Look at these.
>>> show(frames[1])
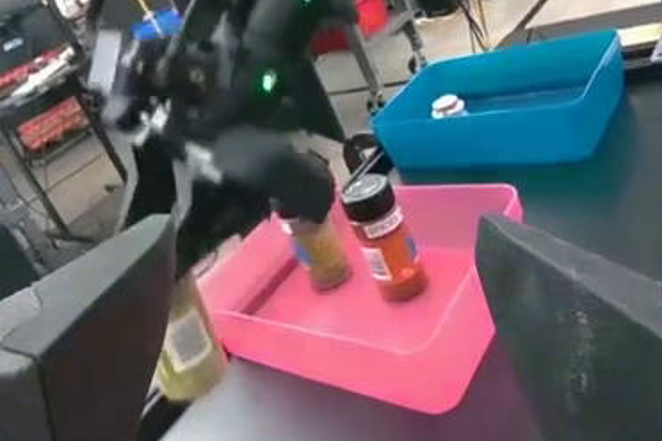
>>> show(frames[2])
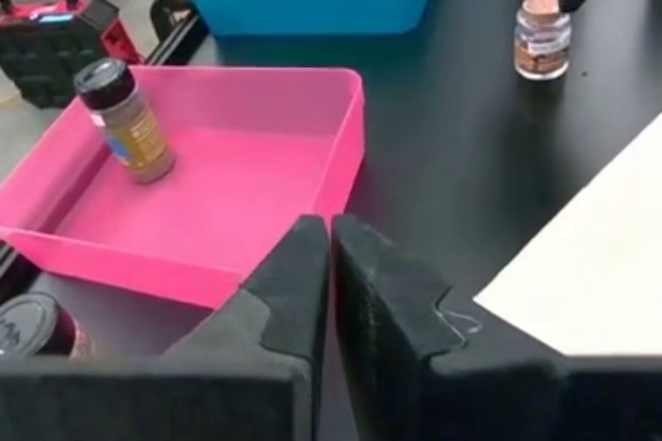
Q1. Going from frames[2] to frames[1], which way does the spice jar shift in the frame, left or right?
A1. right

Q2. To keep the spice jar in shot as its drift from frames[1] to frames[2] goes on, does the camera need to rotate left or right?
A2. left

